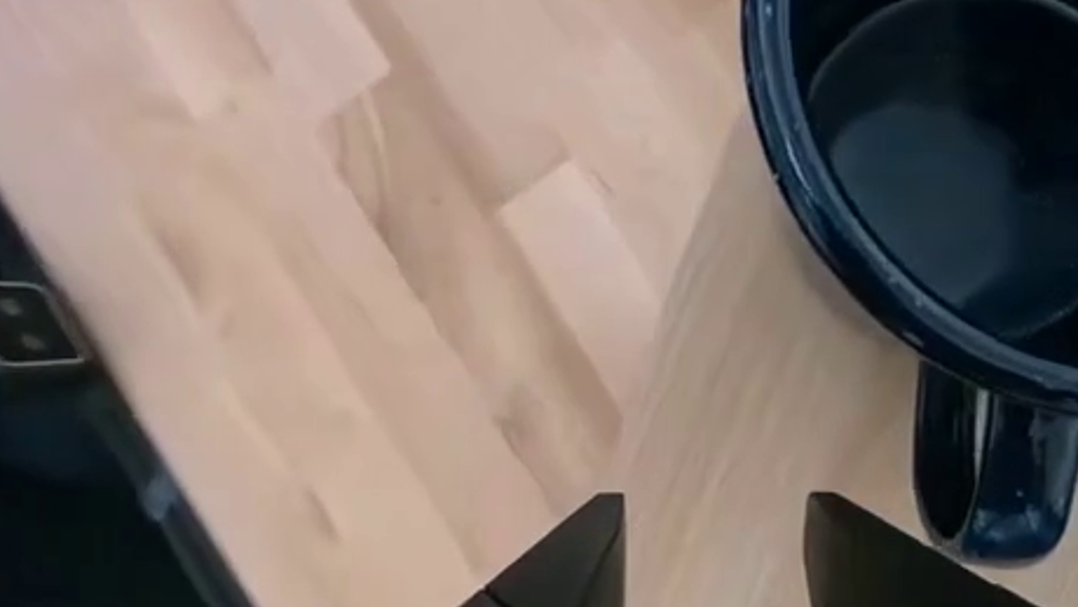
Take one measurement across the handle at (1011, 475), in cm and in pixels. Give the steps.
Actual span ≈ 2.8 cm
Opposite edges: (914, 455), (1072, 489)
Span in the image = sqrt((1072 - 914)^2 + (489 - 455)^2) = 162 px
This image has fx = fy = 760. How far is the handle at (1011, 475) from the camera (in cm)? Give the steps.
Depth = focal length * actual span / span in the image = 760 * 2.8 / 162 = 13.1 cm
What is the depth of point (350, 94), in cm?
33.8
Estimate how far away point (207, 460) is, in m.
0.354
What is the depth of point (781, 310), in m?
0.178
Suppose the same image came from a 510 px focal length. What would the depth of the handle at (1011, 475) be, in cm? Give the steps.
Depth = focal length * actual span / span in the image = 510 * 2.8 / 162 = 8.8 cm
